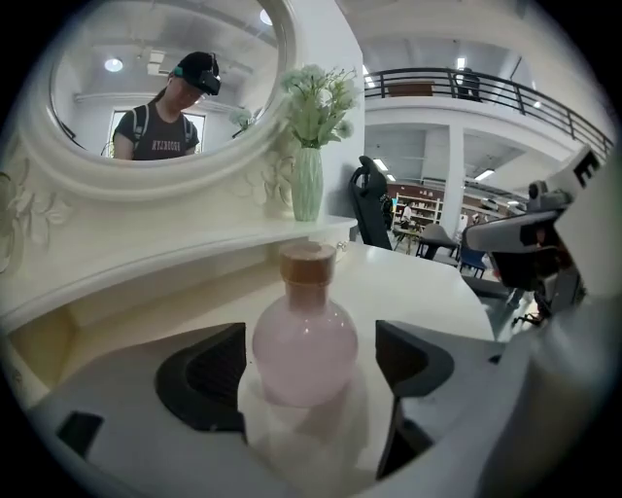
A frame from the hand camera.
the spot at 285,137 depth (from camera) (cm): 24.8
the spot at 307,150 camera distance (cm): 22.1
line length the spot at 307,150 to the spot at 201,291 (cm): 28.3
Distance (the spot at 180,279, the spot at 344,266) (cm): 29.8
the spot at 344,266-the spot at 180,279 closer to camera: spot at 180,279
camera distance difference the spot at 382,266 vs the spot at 201,291 (cm): 13.5
the spot at 241,205 distance from lens (cm): 23.9
